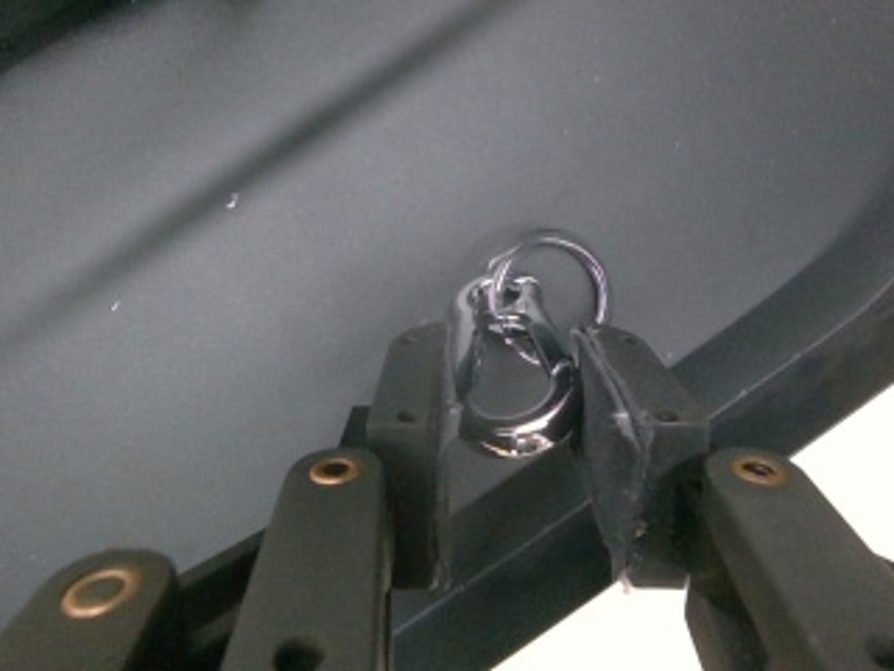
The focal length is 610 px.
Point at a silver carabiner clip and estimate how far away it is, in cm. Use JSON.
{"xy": [498, 311], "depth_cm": 11.3}
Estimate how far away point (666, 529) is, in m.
0.079
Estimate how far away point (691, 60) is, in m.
0.138
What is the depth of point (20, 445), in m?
0.128
